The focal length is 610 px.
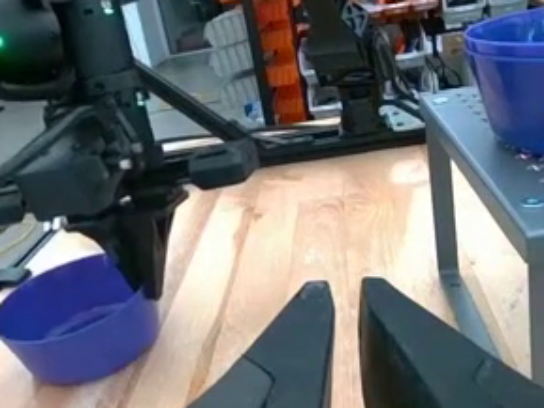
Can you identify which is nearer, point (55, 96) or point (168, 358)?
point (55, 96)

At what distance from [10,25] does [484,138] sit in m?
0.255

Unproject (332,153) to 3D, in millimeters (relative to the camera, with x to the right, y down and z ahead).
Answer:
(75, -63, 755)

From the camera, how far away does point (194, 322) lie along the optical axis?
1.526 feet

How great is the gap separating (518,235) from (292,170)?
52.7 centimetres

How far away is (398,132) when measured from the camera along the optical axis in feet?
2.424

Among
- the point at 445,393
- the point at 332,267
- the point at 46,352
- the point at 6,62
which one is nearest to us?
the point at 445,393

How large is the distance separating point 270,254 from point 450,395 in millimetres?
479

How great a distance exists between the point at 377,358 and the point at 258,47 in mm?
2742

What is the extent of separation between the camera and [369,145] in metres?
0.745

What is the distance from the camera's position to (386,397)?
0.273ft

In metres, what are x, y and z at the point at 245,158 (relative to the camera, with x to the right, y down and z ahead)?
(-0.017, -0.029, 0.393)

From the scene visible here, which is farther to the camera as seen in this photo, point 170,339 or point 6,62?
point 170,339

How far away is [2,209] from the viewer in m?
0.387

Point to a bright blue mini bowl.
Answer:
(68, 318)

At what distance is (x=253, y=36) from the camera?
2.717 meters

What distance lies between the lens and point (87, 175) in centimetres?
34.7

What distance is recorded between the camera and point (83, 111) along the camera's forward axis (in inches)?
13.84
